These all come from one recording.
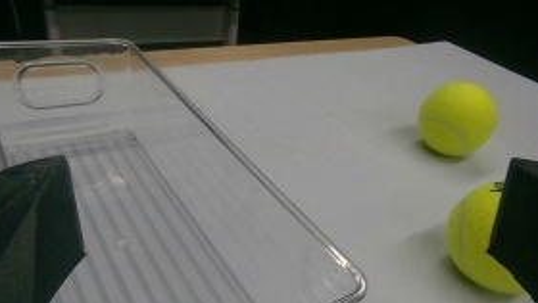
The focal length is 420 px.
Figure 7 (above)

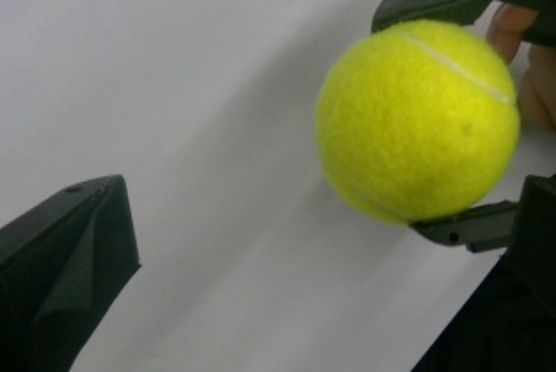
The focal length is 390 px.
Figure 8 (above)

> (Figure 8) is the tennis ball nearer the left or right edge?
right
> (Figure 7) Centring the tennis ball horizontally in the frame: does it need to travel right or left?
left
